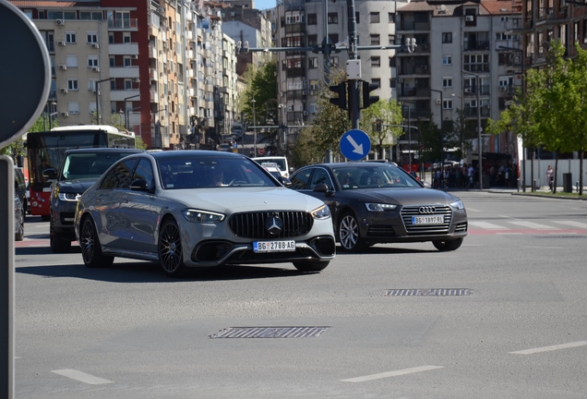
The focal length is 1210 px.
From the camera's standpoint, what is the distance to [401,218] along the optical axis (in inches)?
760

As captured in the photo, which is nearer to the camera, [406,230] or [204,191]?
[204,191]

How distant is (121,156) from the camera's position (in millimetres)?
25500

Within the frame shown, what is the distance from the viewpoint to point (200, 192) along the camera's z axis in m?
15.2

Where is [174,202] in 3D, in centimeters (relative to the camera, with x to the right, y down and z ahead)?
(-145, 4, 1485)

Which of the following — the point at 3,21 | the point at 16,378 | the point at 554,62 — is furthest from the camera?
the point at 554,62

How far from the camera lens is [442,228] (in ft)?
63.4

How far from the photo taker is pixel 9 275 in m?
4.31

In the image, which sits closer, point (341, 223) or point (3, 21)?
point (3, 21)

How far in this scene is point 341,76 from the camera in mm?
76438

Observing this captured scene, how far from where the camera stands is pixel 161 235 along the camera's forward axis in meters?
15.1

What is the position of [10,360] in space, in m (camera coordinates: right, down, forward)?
(-1.00, 0.57, 4.27)

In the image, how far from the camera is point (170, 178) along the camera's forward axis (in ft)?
52.0

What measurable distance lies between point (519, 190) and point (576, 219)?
143 ft

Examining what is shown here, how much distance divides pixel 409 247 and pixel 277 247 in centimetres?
737

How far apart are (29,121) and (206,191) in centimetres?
1089

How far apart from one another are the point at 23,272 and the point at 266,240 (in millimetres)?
3968

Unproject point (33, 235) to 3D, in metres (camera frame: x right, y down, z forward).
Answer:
(-6.23, 0.87, 29.06)

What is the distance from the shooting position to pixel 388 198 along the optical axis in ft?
64.4

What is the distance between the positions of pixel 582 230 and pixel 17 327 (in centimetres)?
1715

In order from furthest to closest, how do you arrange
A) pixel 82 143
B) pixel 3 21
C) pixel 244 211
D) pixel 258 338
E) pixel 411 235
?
pixel 82 143 > pixel 411 235 > pixel 244 211 > pixel 258 338 > pixel 3 21

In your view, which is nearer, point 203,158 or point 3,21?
point 3,21

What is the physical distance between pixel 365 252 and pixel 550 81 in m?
54.8
